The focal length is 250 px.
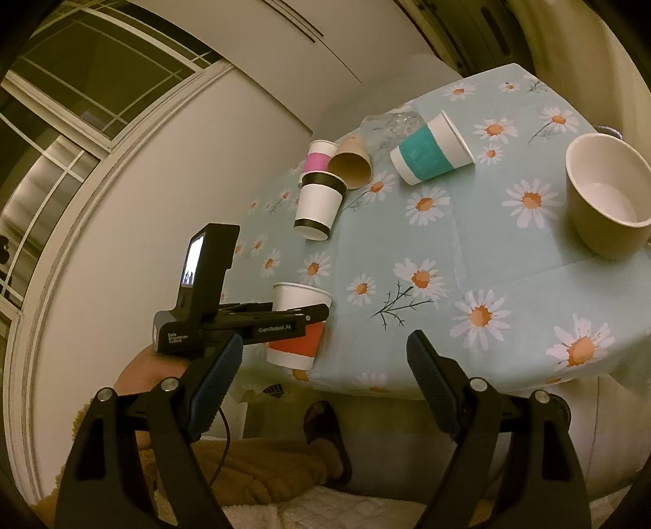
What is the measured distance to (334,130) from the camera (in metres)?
0.675

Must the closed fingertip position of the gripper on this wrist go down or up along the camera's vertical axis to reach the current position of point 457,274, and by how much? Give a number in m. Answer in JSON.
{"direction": "up", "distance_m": 0.032}

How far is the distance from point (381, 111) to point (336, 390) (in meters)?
0.631

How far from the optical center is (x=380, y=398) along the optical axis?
0.616 metres

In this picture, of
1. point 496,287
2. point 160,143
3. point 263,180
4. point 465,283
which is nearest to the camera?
point 496,287

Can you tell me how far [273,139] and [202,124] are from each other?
1.546ft

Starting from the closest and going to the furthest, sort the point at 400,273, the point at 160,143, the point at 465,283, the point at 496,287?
the point at 496,287, the point at 465,283, the point at 400,273, the point at 160,143

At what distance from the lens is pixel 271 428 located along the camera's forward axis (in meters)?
0.794

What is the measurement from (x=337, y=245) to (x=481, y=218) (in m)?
0.200

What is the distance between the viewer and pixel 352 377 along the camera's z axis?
243mm

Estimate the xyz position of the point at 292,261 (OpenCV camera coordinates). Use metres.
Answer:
(-0.050, -0.014, 0.419)

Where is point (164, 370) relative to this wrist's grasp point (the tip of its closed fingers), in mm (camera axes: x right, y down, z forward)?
(-119, 39, 20)

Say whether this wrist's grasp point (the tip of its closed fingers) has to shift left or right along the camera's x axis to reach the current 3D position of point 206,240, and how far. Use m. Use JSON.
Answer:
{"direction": "left", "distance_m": 0.091}

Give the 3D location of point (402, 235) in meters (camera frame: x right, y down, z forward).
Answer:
(0.095, -0.041, 0.283)

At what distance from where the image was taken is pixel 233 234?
191mm

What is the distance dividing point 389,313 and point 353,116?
2.061 feet

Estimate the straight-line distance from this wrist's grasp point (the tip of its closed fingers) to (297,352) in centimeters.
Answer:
14.0

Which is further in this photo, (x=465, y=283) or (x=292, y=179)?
(x=292, y=179)

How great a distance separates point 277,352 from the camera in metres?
0.257

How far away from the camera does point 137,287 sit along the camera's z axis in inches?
25.82

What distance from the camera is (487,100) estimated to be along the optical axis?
0.858 feet

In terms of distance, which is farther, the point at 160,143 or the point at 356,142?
the point at 160,143

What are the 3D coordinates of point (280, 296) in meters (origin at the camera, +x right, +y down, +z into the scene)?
(-0.046, 0.030, 0.272)

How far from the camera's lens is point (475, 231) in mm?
216

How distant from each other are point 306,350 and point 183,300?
140 millimetres

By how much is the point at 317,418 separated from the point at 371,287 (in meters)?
0.583

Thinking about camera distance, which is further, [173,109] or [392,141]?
[173,109]
